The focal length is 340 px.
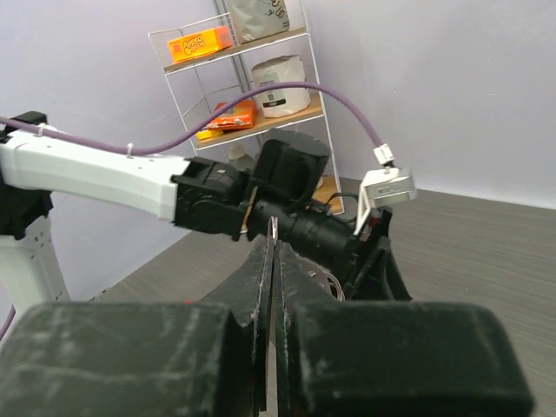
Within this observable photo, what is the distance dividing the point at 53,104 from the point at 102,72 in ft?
0.424

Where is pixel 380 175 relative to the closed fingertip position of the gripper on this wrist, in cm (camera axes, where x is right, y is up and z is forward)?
(9.8, 4.8, 17.0)

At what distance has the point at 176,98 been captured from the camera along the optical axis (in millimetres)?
913

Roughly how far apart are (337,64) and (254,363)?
0.866 metres

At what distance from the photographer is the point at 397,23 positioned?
67.8 cm

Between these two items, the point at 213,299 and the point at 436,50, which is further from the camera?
the point at 436,50

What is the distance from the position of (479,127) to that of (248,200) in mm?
561

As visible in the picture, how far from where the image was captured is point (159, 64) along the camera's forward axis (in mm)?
863

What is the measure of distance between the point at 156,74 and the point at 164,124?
12.6 centimetres

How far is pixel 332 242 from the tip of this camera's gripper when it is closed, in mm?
173

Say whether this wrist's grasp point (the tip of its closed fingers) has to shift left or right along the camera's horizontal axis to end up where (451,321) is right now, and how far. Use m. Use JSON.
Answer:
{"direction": "right", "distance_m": 0.020}

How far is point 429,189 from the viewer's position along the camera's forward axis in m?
0.817

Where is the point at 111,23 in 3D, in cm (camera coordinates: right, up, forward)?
(-38.1, 42.1, 76.5)

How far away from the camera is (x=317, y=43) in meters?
0.829

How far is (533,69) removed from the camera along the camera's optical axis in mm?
568

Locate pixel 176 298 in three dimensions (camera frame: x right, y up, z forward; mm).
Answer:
(-216, -190, 713)

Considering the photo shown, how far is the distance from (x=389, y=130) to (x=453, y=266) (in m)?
0.370

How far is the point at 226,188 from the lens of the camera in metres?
0.344

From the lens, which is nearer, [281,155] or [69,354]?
[69,354]

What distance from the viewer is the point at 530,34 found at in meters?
0.548

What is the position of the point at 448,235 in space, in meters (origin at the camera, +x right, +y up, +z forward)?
(0.325, -0.053, 0.650)

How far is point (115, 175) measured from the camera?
13.33 inches

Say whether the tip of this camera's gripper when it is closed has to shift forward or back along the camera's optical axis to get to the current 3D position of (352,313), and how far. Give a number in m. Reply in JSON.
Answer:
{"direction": "back", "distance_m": 0.115}

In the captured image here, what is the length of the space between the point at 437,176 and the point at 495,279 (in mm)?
315

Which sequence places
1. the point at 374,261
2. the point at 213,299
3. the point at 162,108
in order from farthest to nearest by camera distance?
the point at 162,108 > the point at 374,261 > the point at 213,299

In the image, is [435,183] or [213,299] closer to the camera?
[213,299]

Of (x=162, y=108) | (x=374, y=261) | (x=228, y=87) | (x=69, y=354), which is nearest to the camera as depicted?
(x=69, y=354)
